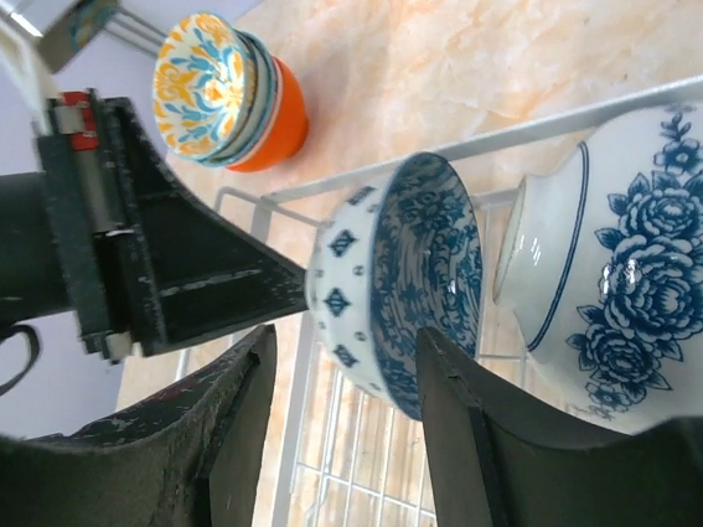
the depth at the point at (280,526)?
35.3 centimetres
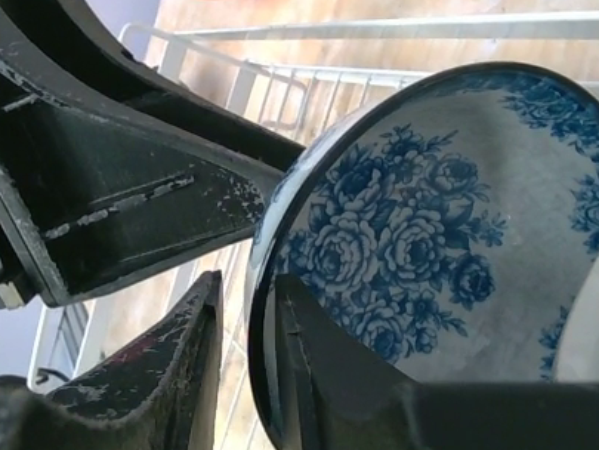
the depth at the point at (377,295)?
16.2 centimetres
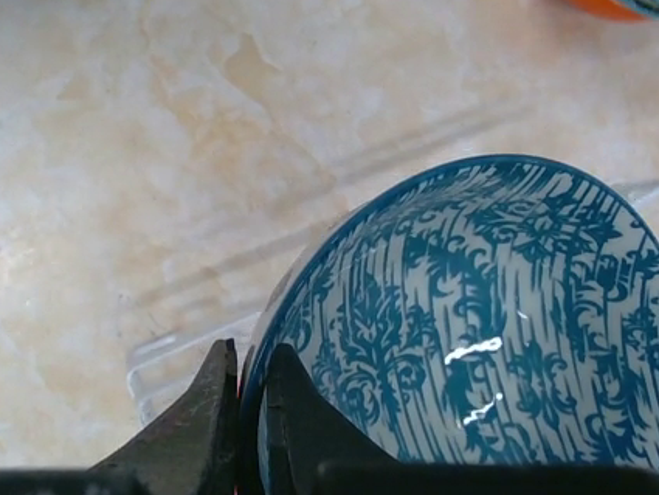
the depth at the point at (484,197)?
17.8 centimetres
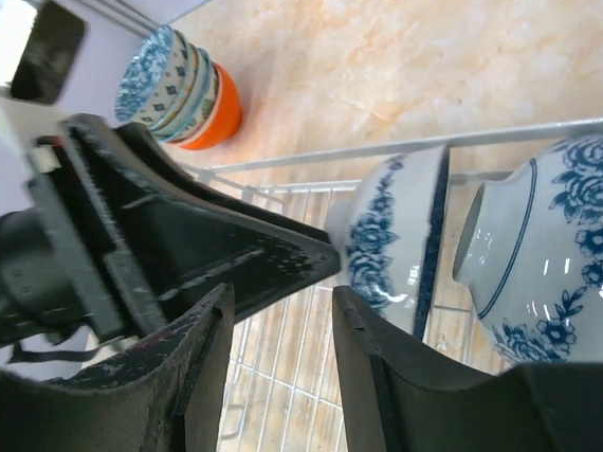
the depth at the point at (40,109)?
17.1 centimetres
